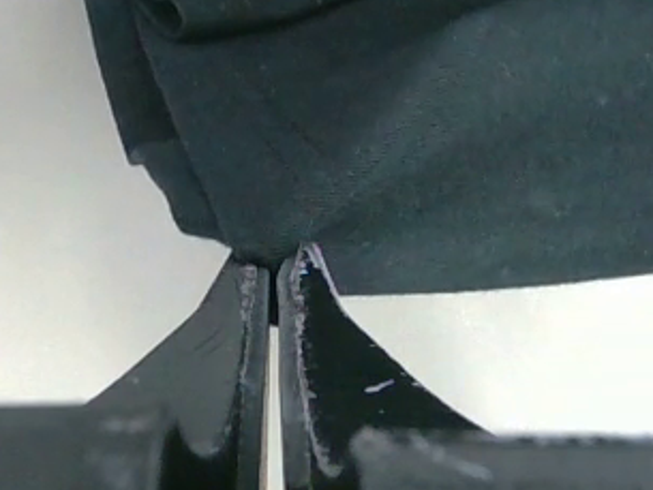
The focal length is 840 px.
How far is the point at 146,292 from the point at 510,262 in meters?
0.122

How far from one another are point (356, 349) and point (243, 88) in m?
0.146

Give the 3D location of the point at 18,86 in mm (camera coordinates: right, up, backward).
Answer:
(-98, 50, -255)

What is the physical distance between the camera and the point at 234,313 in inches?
4.31

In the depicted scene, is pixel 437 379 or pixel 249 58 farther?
pixel 437 379

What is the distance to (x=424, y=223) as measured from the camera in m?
0.221

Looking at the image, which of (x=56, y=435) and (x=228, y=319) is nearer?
(x=56, y=435)

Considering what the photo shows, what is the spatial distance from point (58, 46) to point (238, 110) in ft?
0.228

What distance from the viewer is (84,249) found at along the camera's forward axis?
27.7 centimetres

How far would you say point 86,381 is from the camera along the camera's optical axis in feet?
0.966

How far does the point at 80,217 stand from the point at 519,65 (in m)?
0.150

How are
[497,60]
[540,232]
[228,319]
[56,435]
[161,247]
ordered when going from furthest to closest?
[161,247] > [540,232] > [497,60] > [228,319] > [56,435]

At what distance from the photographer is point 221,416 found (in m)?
0.077

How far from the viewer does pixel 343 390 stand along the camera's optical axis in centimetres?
8.5

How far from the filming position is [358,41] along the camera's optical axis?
0.244 m

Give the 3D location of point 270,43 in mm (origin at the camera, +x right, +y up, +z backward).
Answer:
(-17, 60, -243)

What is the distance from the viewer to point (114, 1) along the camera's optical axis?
0.791 ft

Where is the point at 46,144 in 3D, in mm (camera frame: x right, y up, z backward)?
(-91, 32, -263)

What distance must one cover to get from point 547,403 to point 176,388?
24.6 cm

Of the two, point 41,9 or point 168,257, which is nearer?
point 41,9

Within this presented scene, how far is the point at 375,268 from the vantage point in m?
0.222

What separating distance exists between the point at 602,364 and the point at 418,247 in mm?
116

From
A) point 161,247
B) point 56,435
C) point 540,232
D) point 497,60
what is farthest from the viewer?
point 161,247
